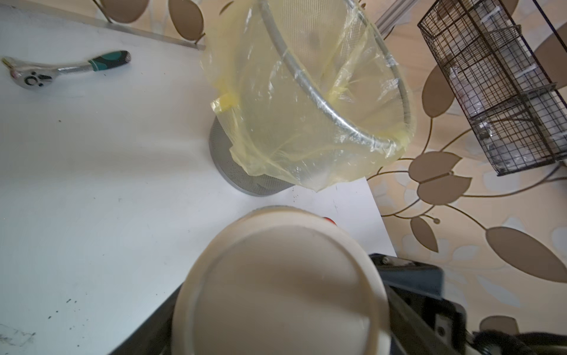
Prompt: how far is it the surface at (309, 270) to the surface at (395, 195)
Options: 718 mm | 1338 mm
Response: 718 mm

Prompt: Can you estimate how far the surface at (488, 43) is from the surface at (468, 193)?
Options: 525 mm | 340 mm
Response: 340 mm

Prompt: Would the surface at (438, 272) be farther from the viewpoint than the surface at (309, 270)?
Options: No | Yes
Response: Yes

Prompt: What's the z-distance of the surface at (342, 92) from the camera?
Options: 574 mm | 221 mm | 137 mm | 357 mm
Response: 357 mm

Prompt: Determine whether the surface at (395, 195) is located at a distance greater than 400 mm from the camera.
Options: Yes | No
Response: Yes

